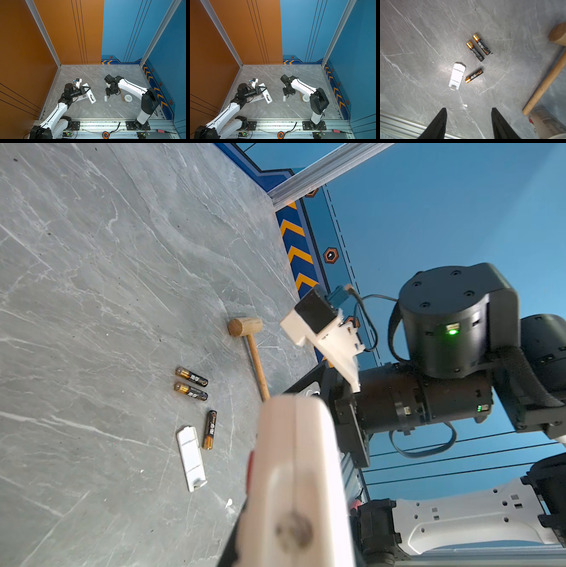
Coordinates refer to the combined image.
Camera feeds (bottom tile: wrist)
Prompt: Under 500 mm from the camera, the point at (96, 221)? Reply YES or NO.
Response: YES

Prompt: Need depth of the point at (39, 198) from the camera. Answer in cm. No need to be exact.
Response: 25 cm

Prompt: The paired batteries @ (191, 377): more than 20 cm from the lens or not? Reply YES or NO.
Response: YES

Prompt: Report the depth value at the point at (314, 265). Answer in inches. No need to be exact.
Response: 33 in

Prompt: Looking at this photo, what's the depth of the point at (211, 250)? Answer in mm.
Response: 467 mm

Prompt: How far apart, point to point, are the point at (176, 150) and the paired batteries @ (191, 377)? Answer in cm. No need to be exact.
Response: 35 cm

